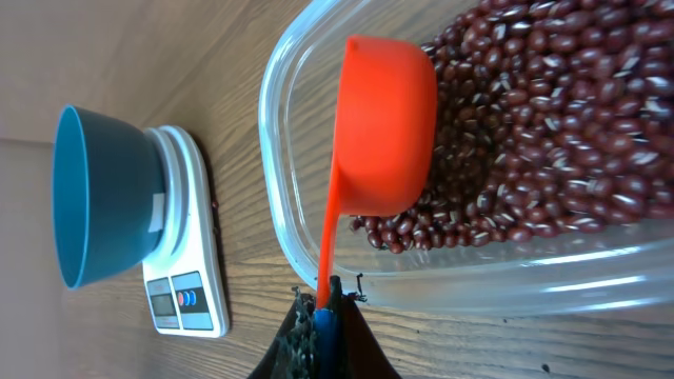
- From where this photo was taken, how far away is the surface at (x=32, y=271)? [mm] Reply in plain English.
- 881 mm from the camera.
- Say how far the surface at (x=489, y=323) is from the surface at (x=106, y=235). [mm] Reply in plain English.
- Just about 275 mm.
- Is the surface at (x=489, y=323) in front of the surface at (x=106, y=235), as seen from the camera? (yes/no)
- yes
